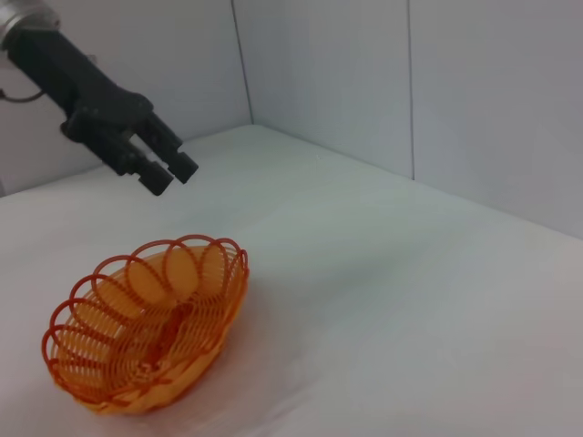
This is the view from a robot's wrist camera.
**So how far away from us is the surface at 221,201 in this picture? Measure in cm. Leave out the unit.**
64.8

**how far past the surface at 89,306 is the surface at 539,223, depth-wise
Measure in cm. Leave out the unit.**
9.7

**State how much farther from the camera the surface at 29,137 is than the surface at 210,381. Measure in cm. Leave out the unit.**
38.4

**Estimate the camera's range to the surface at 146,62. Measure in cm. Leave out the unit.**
80.9

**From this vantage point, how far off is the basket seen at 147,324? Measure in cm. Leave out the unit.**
41.4

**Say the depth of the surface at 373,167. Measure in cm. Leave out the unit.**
68.5

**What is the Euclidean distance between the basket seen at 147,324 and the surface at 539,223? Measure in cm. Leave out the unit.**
35.0

